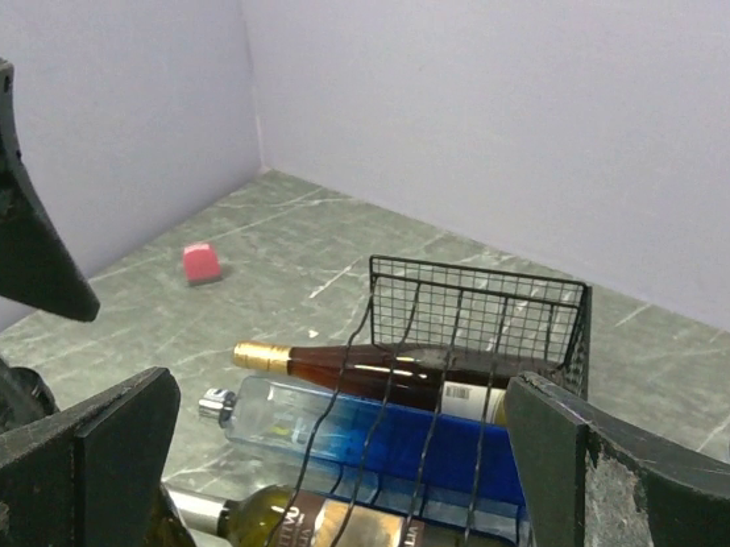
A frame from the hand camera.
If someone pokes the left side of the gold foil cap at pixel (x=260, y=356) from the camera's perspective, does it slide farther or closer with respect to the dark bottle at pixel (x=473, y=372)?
Closer.
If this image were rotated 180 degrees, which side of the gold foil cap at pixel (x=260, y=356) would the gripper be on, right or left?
Left.
